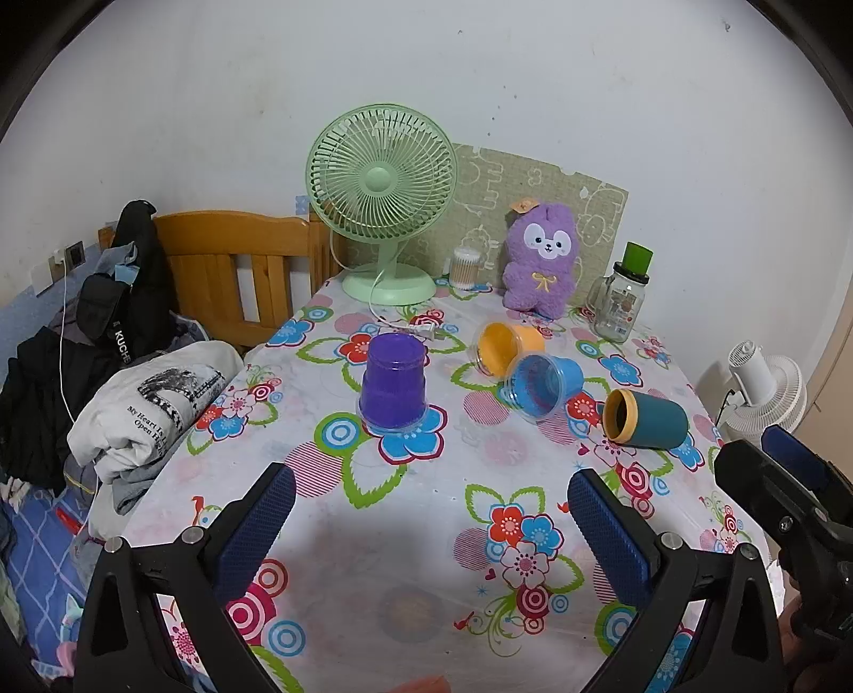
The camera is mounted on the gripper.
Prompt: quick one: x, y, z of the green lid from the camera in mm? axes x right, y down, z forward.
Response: (365, -198, 475)

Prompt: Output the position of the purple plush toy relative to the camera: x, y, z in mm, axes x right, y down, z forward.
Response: (207, -229, 541)

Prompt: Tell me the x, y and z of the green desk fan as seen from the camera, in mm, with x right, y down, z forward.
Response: (-67, -270, 379)

